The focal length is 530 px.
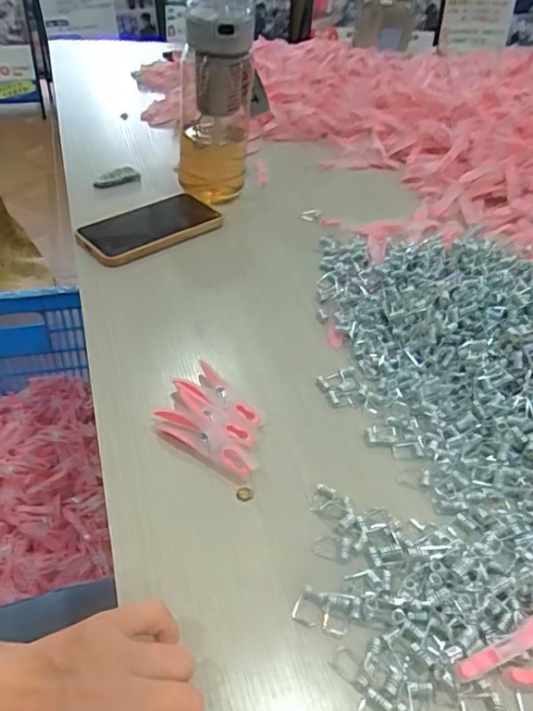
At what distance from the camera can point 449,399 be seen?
43.9 centimetres

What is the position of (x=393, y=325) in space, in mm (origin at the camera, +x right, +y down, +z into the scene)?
(112, -24, 488)

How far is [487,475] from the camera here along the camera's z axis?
0.396 metres

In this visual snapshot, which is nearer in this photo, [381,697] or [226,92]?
[381,697]

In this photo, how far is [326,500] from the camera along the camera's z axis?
366 mm

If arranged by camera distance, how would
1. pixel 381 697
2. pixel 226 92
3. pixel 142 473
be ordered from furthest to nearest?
pixel 226 92, pixel 142 473, pixel 381 697

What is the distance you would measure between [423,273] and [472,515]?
0.234 m

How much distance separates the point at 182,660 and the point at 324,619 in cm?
9.2

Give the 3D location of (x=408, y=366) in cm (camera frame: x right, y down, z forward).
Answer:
(12.0, 1.2, 46.6)

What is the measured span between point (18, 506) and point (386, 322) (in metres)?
0.755

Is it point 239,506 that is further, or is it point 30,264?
point 30,264

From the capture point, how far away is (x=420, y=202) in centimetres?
70.9

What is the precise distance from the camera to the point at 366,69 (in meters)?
0.969

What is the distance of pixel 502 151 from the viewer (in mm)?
734

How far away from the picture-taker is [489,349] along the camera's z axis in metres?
0.455

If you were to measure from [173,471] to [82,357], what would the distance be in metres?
0.843

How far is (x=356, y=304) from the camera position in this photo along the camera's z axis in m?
0.515

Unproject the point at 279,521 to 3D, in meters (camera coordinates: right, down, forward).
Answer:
(0.009, 0.114, 0.352)

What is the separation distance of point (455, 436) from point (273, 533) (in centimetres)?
16.6

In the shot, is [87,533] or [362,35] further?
[362,35]

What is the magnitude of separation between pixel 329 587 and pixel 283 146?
65.5 centimetres

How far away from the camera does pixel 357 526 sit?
1.152 feet

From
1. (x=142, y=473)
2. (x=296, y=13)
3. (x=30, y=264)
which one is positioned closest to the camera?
(x=142, y=473)
